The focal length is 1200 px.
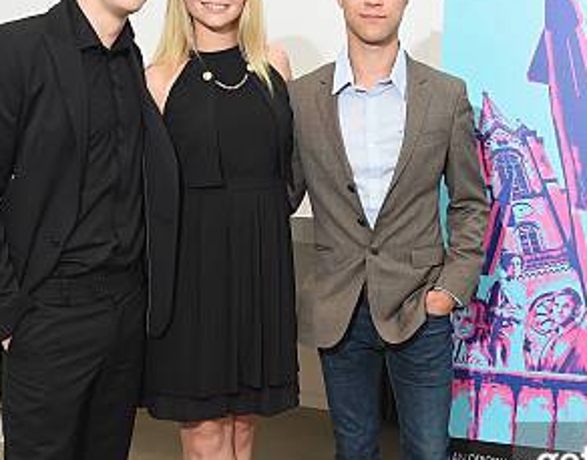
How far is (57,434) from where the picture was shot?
2.32 m

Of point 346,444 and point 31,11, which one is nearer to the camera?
point 346,444

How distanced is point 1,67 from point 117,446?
0.81 meters

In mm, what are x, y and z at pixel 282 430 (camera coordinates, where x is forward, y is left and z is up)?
(4497, 43, -756)

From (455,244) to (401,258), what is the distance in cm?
14

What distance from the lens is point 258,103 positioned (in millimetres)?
2602

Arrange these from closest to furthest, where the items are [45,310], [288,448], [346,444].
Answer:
[45,310], [346,444], [288,448]

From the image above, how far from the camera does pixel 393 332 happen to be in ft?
8.63

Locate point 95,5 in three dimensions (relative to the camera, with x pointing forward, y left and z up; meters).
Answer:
(2.39, 0.38, 0.43)

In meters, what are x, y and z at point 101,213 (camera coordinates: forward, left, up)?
(2.35, 0.37, 0.03)

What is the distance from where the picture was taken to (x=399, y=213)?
2.65 meters

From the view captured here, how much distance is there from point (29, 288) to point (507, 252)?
1293mm

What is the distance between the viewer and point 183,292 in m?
2.53

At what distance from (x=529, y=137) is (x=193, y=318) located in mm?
1025

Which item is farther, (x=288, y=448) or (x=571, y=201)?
(x=288, y=448)

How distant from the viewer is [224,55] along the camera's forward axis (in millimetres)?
2609

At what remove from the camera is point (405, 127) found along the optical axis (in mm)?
2647

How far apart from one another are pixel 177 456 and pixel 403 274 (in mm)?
1822

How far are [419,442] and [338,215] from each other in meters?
0.55

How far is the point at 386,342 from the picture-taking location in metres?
2.65

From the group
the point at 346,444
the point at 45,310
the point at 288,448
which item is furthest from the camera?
the point at 288,448

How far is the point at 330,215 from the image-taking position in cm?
271
